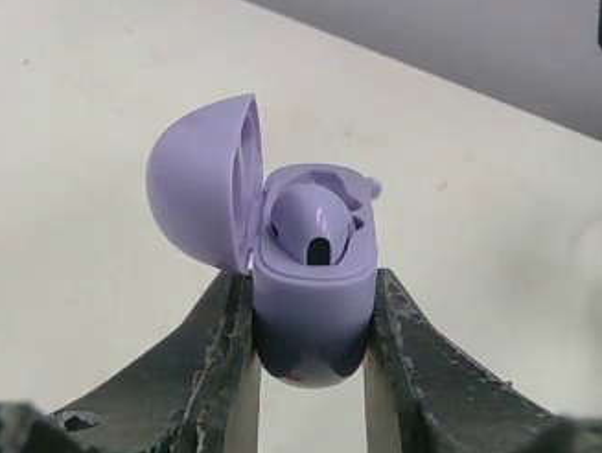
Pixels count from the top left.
farther from camera (the spot at pixel (350,148) vs the spot at pixel (571,330)): the spot at pixel (350,148)
measured depth of the spot at pixel (499,172): 24.4 in
range the spot at pixel (223,420) to the spot at pixel (8,24): 25.4 in
spatial distance the spot at pixel (431,155) to the spot at pixel (350,148): 2.9 in
viewer distance to the spot at pixel (19,24): 25.3 in
the spot at pixel (223,420) camera range: 3.1 in
the spot at pixel (8,24) distance from lens: 25.1 in
